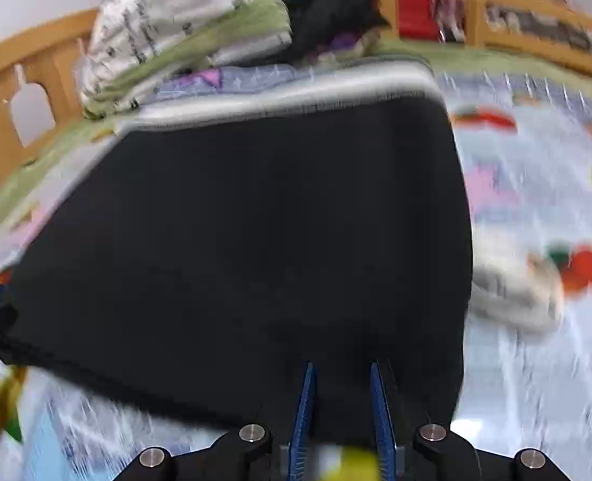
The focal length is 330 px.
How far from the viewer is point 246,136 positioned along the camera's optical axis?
0.784 feet

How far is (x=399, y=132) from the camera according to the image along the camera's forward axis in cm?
19.1

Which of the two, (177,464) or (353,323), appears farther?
(353,323)

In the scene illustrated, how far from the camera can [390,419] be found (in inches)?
2.92

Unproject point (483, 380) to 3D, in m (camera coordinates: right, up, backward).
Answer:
(0.080, -0.059, -0.116)

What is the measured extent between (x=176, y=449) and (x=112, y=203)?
185 mm

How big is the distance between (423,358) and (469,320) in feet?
0.148

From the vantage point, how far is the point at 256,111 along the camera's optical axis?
0.263 meters

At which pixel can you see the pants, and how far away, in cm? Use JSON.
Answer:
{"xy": [250, 255], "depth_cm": 16.1}

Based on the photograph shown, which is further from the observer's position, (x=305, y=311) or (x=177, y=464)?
(x=305, y=311)

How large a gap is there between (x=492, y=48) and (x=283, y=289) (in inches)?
43.40

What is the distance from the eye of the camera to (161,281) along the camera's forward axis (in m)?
0.163

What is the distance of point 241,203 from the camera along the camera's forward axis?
0.613 ft

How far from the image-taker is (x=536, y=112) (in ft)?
1.149

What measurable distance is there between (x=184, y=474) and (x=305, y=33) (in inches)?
30.42

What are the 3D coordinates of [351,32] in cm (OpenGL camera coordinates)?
(11.4, 51.5, -68.7)

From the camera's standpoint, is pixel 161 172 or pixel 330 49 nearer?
pixel 161 172

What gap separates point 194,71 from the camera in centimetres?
65.4
